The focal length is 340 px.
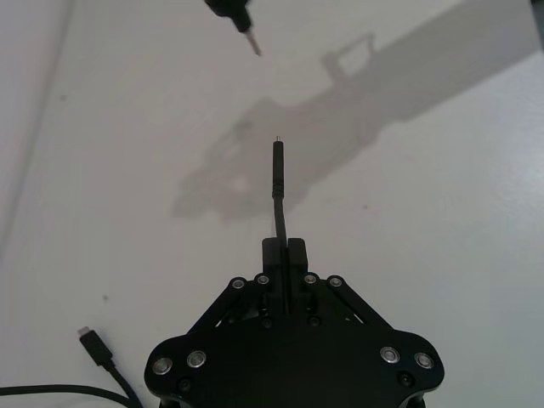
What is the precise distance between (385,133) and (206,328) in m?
0.205

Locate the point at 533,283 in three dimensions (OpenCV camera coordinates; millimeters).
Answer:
(155, 46, 196)

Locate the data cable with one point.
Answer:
(277, 183)

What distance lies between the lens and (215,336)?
0.110 m

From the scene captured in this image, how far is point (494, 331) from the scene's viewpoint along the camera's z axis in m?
0.194

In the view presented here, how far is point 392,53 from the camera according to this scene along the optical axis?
0.285m

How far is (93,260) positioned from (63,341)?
0.076 metres

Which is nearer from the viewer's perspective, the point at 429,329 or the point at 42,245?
the point at 429,329

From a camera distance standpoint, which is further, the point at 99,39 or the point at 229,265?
the point at 99,39

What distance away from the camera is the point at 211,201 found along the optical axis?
29.4cm

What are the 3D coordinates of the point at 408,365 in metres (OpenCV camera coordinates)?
(0.043, 0.051, 0.104)

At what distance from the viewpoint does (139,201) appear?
328 mm

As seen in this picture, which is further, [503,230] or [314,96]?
[314,96]

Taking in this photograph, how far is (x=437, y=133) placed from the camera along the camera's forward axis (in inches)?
9.74

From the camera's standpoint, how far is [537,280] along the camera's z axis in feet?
0.642

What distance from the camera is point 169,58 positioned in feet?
1.254

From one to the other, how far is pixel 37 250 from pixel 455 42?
0.460 metres

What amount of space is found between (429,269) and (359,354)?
13.1 centimetres
